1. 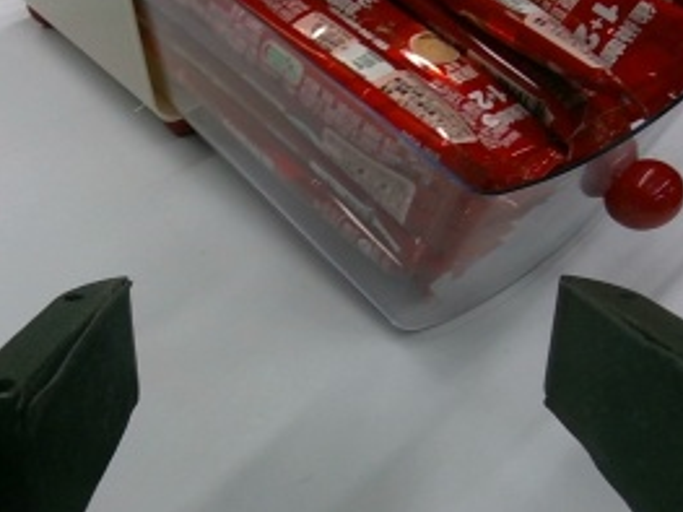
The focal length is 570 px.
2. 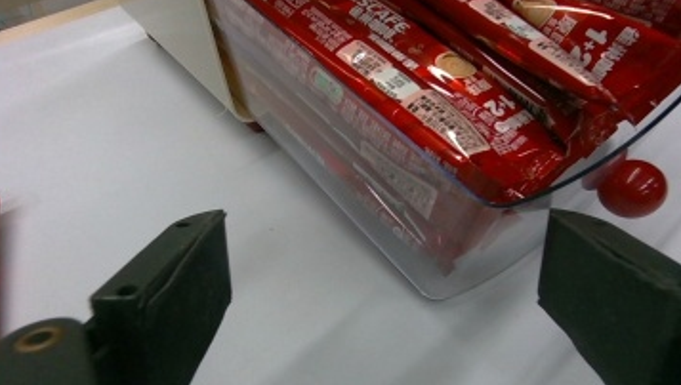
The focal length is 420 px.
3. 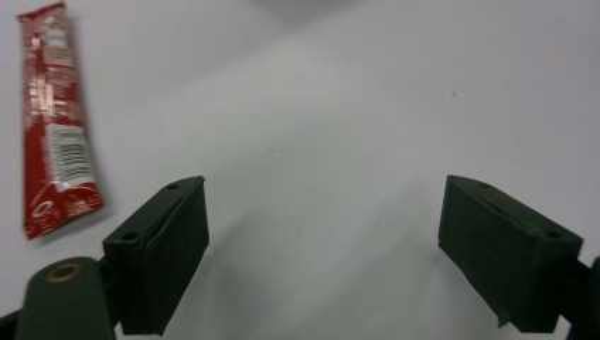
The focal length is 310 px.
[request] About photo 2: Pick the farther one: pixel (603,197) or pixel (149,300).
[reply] Pixel (603,197).
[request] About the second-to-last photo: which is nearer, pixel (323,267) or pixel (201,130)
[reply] Pixel (323,267).
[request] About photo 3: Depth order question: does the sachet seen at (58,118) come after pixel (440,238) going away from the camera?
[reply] Yes.
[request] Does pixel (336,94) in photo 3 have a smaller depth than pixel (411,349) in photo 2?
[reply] No.
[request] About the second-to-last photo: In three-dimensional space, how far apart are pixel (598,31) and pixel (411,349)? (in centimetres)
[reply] 11.8cm.
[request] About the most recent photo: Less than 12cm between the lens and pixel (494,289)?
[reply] Yes.
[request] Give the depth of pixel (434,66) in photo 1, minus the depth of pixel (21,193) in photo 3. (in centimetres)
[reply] 4.1cm.
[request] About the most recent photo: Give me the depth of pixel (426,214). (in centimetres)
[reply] 11.4cm.
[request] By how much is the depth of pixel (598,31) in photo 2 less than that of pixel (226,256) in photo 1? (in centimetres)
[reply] 4.1cm.
